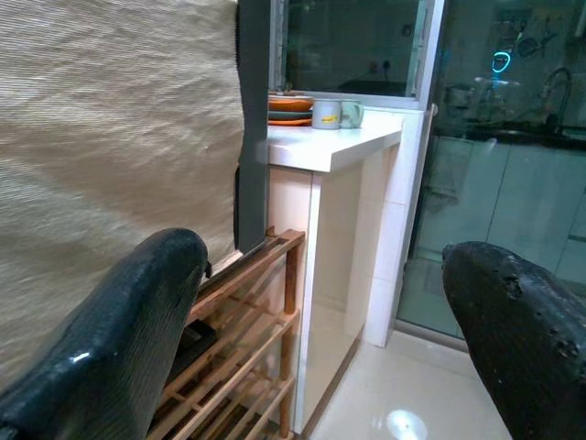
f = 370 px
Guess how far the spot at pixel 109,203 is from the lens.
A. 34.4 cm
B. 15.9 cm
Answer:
A
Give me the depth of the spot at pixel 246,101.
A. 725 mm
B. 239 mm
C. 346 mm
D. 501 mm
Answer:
D
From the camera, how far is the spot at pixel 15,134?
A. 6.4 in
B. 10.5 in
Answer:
B
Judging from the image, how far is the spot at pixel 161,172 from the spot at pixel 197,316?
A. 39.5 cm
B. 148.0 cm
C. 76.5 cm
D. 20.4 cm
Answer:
D
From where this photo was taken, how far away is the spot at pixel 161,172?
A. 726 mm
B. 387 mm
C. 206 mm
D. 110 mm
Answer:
B
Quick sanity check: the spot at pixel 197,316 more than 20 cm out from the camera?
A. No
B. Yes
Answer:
B
